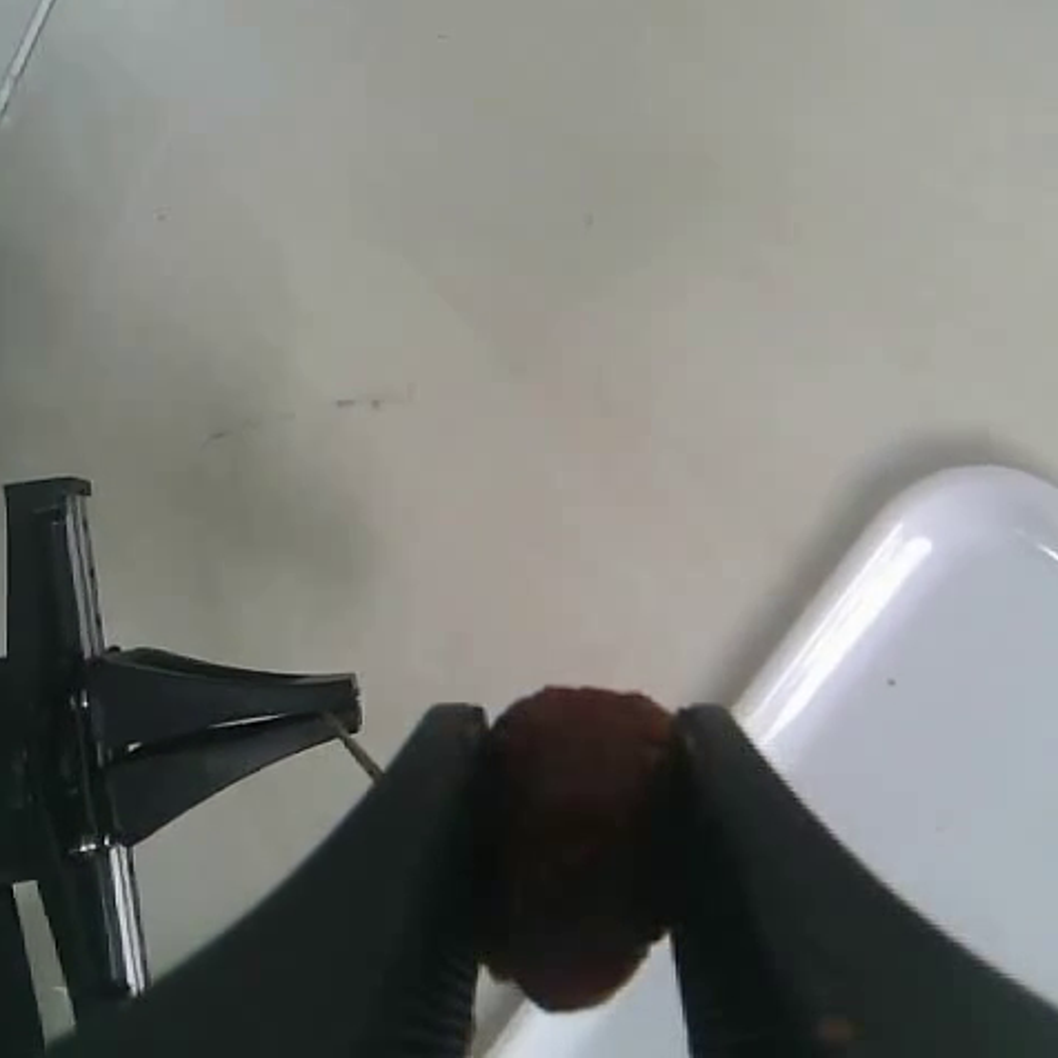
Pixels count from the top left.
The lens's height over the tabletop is 10 inches.
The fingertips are 7 inches off the tabletop.
